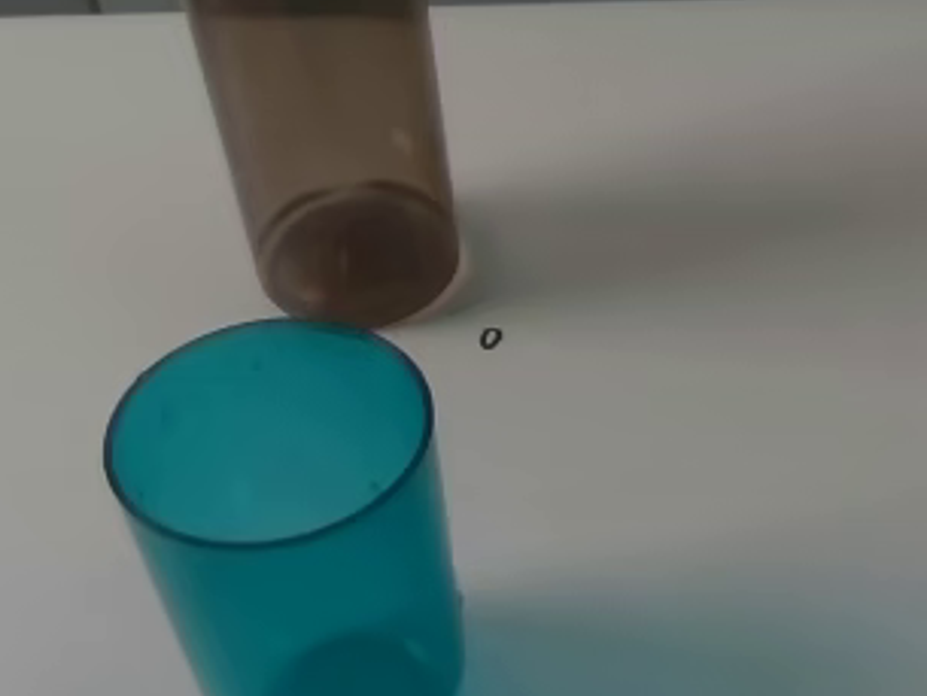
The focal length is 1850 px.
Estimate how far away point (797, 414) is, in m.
0.525
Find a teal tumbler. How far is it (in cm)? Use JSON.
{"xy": [272, 454], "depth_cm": 44.1}
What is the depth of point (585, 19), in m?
0.663
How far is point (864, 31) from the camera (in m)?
0.657
